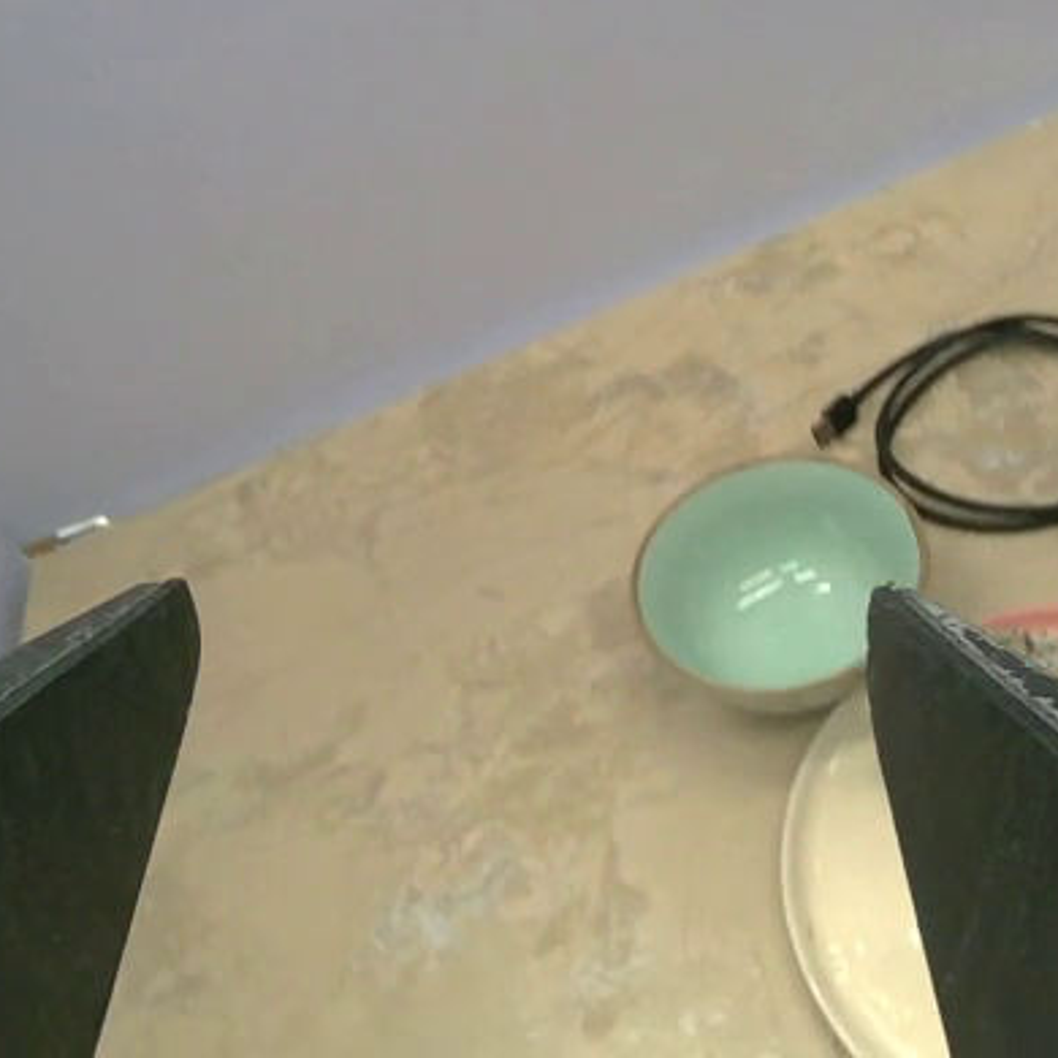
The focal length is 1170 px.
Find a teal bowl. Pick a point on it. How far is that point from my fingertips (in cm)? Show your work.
Where the fingertips would meet: pixel (526, 606), depth ≈ 14.8 cm
Teal bowl: pixel (788, 535), depth ≈ 50.8 cm
Ahead = object depth − fingertip depth = 50.8 − 14.8 = 36.0 cm
Right of the fingertips ≈ 9.6 cm
Down from the fingertips ≈ 2.9 cm
Total distance = √(ahead² + right² + down²) = √(36.0² + 9.6² + 2.9²) = 37.4 cm
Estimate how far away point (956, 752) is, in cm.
11.1
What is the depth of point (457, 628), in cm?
58.7
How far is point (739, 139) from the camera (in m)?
0.712
